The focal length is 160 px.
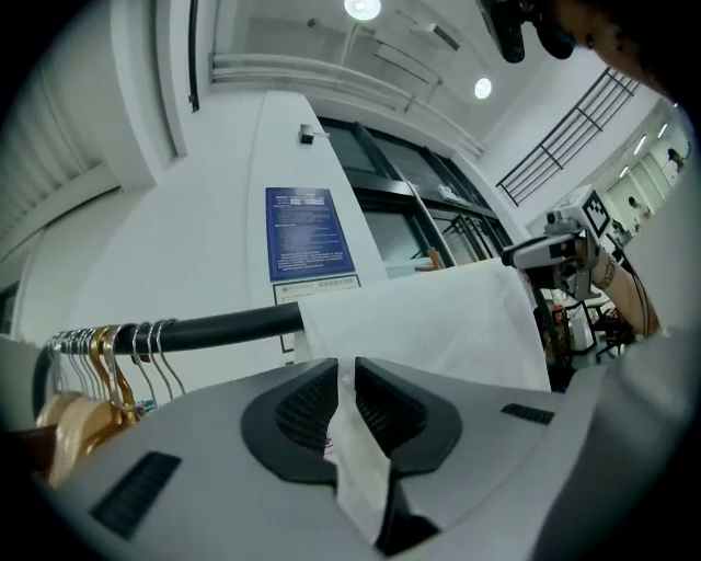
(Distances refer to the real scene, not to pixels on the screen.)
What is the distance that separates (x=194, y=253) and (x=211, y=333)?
0.563 metres

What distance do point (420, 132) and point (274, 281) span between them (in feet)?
13.233

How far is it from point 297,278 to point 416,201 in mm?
1527

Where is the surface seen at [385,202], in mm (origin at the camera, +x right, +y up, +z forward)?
(346, 713, 1467)

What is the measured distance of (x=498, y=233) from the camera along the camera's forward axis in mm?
2613

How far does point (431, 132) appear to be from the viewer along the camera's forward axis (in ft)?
8.861

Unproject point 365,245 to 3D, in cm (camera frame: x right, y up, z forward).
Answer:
(7.1, 13.3, 68.5)

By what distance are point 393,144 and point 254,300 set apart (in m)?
3.767

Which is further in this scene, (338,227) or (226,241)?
(338,227)

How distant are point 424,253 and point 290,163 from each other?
1337 mm

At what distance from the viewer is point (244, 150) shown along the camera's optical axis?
0.722 m

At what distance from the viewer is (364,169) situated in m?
1.932

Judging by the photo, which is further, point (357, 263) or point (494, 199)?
point (494, 199)

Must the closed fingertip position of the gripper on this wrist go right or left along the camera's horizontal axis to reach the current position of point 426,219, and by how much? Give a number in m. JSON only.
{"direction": "right", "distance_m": 0.750}

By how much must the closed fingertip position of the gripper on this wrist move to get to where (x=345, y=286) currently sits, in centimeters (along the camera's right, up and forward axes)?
(-1.7, 2.2, 46.6)

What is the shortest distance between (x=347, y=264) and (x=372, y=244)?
6.68 inches

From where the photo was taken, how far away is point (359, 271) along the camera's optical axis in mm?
622

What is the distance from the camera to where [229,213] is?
0.546 meters

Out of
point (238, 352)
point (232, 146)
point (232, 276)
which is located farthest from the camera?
point (232, 146)

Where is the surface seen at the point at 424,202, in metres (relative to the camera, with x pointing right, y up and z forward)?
(0.830, 0.825, 1.627)

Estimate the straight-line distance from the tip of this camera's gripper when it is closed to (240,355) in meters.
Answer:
0.441

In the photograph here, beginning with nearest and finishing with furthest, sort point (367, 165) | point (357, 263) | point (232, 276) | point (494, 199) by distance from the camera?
1. point (232, 276)
2. point (357, 263)
3. point (367, 165)
4. point (494, 199)

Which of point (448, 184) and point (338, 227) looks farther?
point (448, 184)

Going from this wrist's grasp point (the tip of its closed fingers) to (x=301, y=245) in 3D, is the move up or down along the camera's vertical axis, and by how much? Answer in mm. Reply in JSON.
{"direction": "up", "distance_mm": 168}

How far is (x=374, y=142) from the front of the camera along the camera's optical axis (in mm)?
1940

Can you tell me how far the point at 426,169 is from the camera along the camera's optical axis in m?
2.726

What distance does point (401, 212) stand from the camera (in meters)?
1.605
